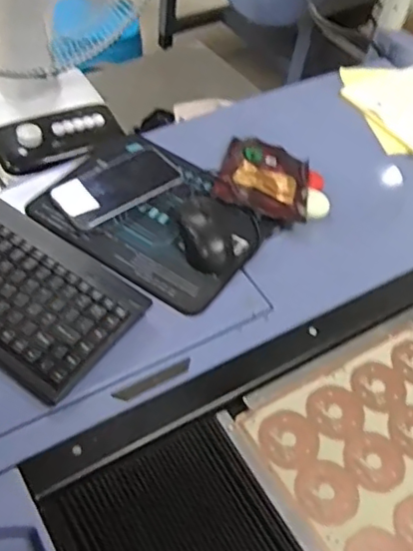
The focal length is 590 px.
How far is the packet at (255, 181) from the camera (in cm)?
79.0
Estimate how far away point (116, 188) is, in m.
0.737
